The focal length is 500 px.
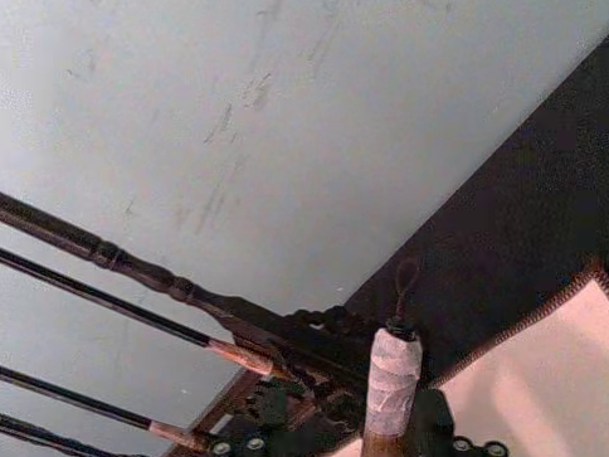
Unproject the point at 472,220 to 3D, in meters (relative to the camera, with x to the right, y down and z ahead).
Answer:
(0.118, -0.005, 0.341)

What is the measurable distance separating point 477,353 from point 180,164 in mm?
268

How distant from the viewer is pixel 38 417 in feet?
2.41

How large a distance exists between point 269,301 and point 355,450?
198mm

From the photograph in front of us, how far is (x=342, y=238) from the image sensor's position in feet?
1.44

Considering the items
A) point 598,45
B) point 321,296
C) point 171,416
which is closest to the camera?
point 598,45

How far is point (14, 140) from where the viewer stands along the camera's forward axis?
409 mm

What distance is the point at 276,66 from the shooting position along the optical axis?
343mm

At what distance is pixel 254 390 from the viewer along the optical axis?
31.5cm

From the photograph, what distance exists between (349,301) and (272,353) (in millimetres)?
216

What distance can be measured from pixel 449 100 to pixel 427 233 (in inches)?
4.15

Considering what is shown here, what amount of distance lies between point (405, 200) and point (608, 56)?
17.2 cm

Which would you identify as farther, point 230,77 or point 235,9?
point 230,77

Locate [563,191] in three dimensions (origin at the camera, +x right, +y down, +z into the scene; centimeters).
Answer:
(14.5, -2.1, 27.0)

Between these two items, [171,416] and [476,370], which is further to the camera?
[171,416]

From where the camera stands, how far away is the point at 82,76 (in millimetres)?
365

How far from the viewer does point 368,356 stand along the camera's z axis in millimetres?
290

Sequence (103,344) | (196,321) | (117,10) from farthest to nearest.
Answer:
(103,344)
(196,321)
(117,10)

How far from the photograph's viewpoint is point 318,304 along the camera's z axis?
49.9 cm

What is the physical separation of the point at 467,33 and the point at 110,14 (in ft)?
0.76

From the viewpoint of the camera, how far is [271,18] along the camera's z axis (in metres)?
0.32

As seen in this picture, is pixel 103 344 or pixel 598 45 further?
pixel 103 344

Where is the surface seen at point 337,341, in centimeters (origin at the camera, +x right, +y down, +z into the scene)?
(2.0, 6.6, 28.6)
